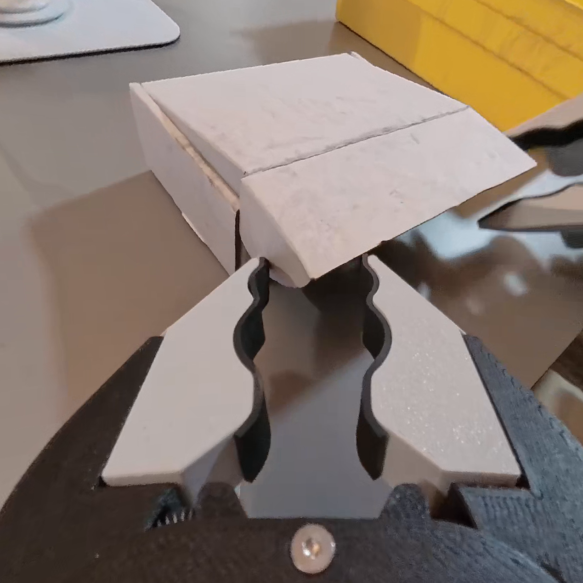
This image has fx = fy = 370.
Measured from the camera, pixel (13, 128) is 24.3 cm away.
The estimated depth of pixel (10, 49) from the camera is 28.3 cm.
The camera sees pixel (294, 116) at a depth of 17.7 cm.
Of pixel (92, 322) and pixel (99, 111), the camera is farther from pixel (99, 111).
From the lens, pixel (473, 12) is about 30.5 cm away.
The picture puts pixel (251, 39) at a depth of 36.4 cm.
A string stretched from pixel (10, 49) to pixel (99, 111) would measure 8.6 cm.
